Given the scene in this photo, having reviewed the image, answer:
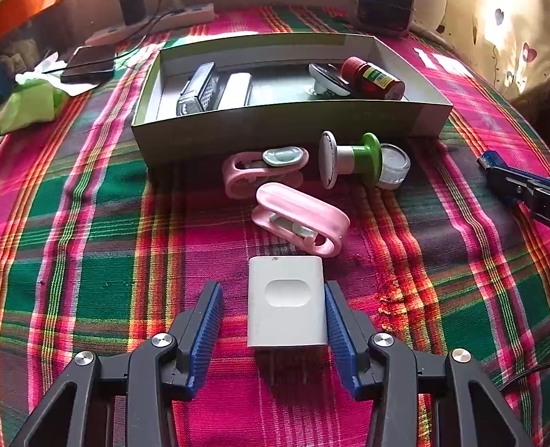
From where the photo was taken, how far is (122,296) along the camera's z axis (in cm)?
12.3

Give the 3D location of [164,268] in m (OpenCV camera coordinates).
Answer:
(-0.058, 0.024, 0.133)

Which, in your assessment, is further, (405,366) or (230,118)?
(230,118)

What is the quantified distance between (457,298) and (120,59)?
18.51 inches

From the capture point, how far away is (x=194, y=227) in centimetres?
14.6

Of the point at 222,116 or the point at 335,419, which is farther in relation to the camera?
the point at 222,116

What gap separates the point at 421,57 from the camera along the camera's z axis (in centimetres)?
32.5

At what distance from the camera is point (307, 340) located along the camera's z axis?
0.100 meters

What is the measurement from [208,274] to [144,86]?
15.0 centimetres

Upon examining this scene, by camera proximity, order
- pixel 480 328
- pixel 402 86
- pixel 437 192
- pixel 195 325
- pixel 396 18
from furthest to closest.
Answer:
1. pixel 396 18
2. pixel 402 86
3. pixel 437 192
4. pixel 480 328
5. pixel 195 325

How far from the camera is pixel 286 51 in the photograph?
0.250 metres

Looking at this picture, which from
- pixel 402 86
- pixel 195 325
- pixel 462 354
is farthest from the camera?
pixel 402 86

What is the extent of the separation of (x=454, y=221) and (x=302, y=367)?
135 mm

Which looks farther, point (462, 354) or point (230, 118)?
point (230, 118)

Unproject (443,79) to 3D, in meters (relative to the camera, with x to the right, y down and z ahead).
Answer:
(0.236, -0.198, 0.283)

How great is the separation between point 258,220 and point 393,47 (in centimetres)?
39.0

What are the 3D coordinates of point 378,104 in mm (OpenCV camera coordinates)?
(71, -81, 163)

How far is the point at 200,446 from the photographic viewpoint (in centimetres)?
8.6

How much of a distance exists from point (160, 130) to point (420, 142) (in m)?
0.197

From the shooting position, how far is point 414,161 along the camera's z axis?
18.2 cm

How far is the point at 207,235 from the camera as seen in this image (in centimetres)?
14.4

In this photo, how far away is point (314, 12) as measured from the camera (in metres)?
0.435

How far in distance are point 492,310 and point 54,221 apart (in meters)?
0.296
